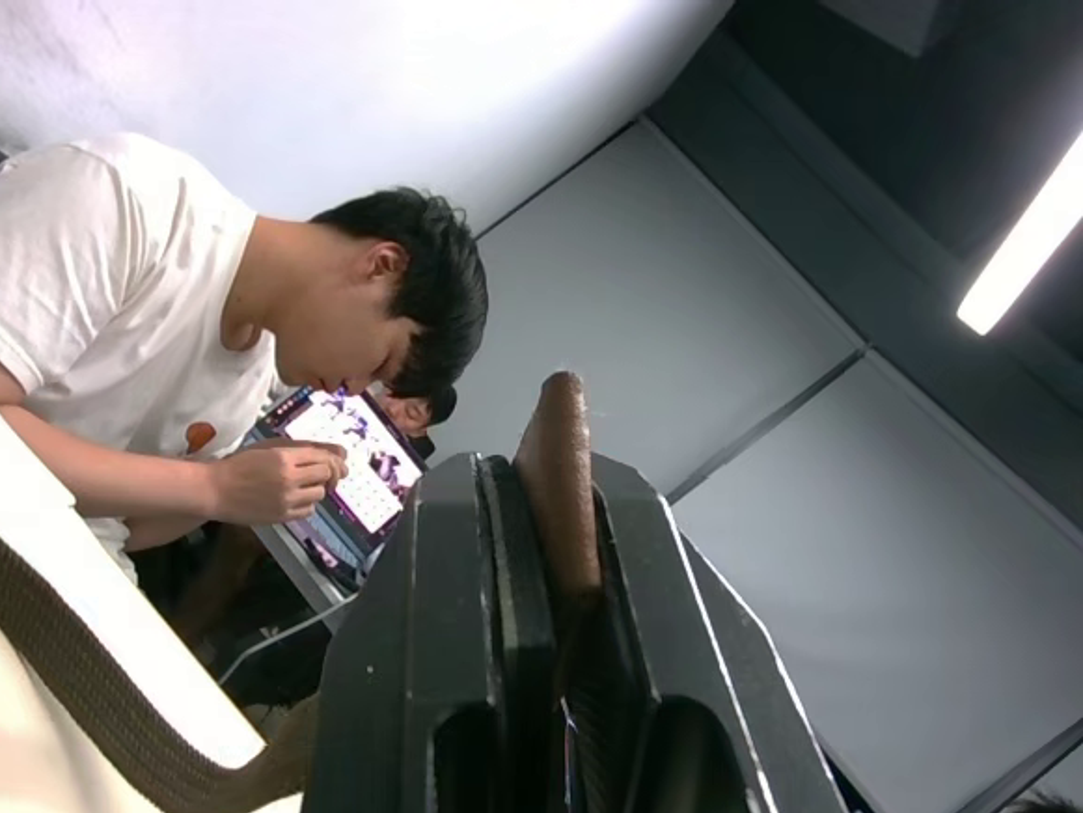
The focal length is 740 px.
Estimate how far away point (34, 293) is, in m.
0.598
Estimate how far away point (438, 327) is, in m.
0.790
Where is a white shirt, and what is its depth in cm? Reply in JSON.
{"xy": [90, 265], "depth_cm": 62.4}
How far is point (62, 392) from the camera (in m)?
0.669
